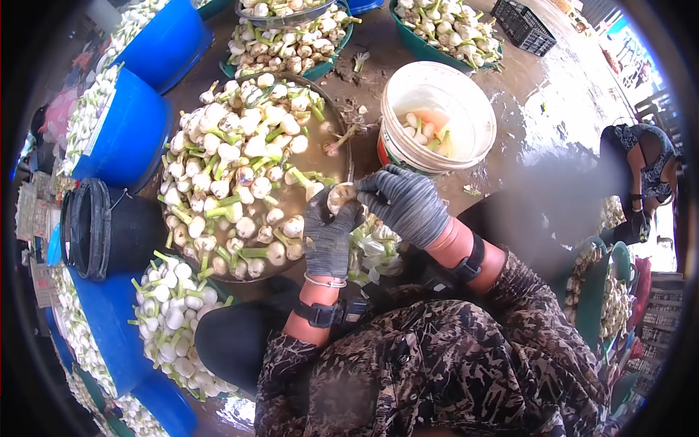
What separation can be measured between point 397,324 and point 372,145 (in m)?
0.617

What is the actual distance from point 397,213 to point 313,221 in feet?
0.410

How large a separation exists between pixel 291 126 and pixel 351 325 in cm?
48.4

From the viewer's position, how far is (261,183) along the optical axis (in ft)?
1.645

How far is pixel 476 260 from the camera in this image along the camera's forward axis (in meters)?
0.267

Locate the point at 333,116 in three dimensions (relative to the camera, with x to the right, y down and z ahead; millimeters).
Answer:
(-46, -281, 546)

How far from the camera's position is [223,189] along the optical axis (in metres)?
0.461

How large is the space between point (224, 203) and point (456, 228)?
0.485 meters

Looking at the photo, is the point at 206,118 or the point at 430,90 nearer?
the point at 206,118

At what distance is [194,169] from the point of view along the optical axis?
45.5cm

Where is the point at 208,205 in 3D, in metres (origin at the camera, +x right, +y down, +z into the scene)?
(-0.354, -0.042, 0.473)

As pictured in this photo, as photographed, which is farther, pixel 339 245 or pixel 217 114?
pixel 217 114

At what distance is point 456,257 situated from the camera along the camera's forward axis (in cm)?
27.1

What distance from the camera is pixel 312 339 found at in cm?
28.7

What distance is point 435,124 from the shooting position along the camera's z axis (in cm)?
69.1

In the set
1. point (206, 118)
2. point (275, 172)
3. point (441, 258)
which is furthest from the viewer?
point (275, 172)

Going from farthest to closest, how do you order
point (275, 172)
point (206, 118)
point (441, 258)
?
point (275, 172), point (206, 118), point (441, 258)

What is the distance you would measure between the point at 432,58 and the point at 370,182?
2.454ft

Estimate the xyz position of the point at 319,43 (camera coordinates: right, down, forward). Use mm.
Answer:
(-108, -611, 577)

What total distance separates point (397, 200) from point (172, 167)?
57.7 cm

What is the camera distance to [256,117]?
46.7 centimetres

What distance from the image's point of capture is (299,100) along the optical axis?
51.7 centimetres
